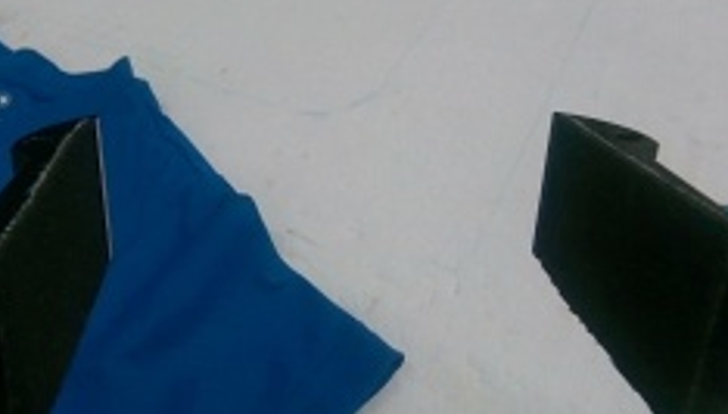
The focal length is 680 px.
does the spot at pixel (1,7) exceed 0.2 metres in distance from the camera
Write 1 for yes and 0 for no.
1
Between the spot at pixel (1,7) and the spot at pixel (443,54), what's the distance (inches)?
Around 10.3 inches, point to point.
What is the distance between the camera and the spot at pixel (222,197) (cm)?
26.6 centimetres, roughly.
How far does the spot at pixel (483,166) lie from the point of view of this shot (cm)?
About 29.3 centimetres from the camera.
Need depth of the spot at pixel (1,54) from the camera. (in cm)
Around 33.0 centimetres.
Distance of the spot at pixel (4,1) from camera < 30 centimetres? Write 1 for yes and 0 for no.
0
